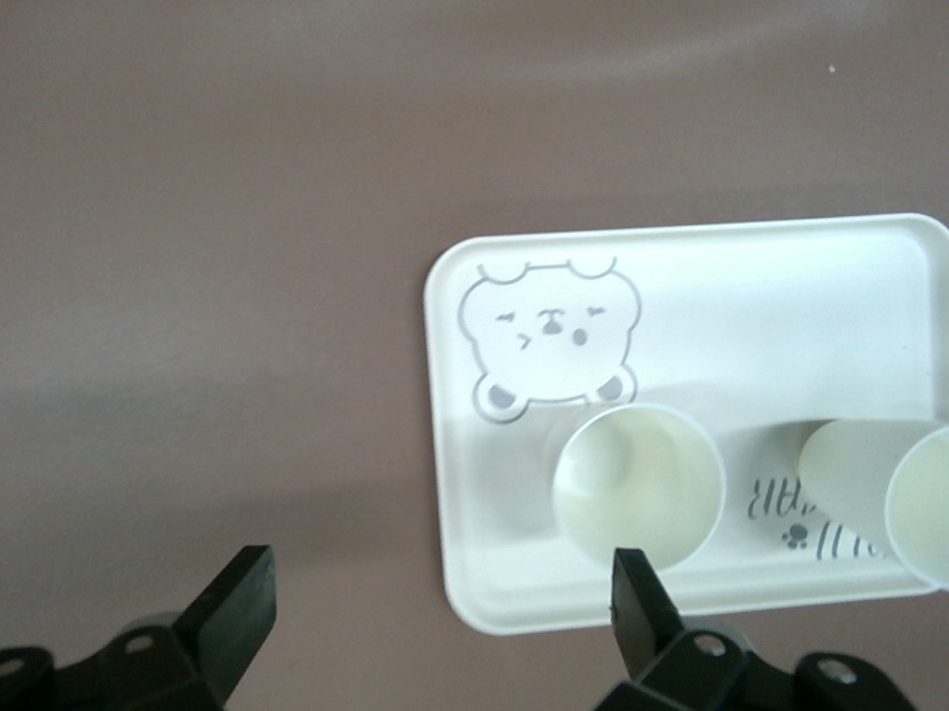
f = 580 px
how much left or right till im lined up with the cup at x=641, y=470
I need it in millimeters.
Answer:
From here, 104 mm right.
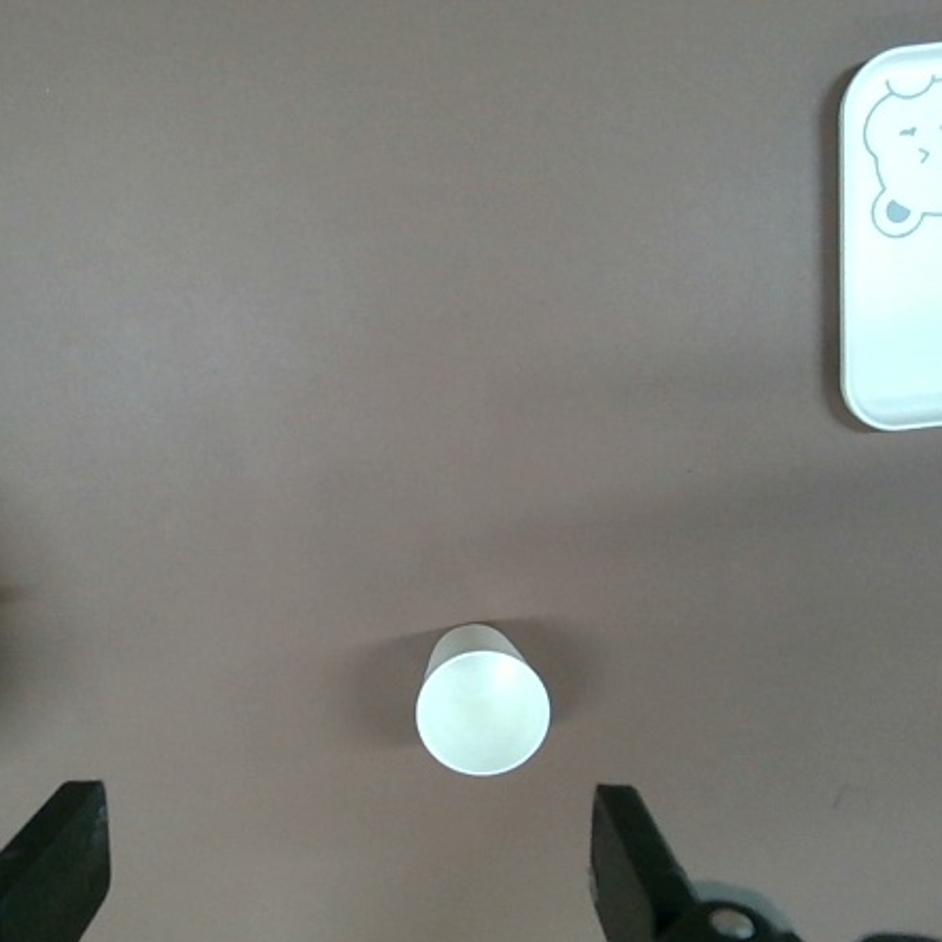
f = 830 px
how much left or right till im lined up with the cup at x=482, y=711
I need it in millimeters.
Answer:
From here, 56 mm right.
